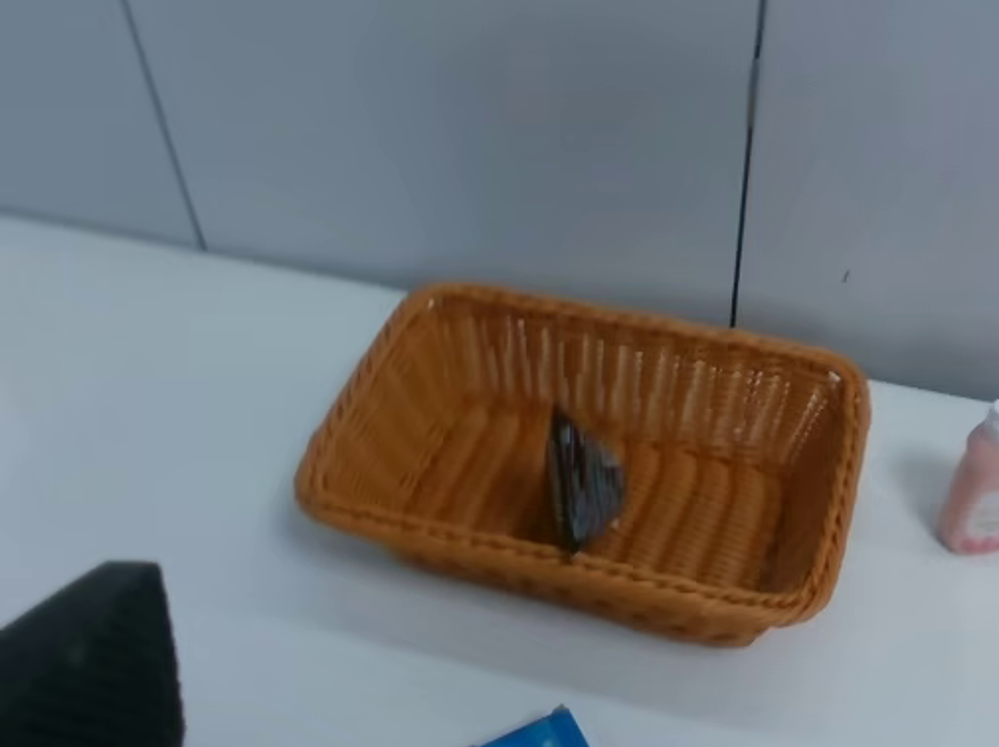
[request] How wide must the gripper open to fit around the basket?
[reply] 18 centimeters
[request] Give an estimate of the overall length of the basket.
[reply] 29 centimeters
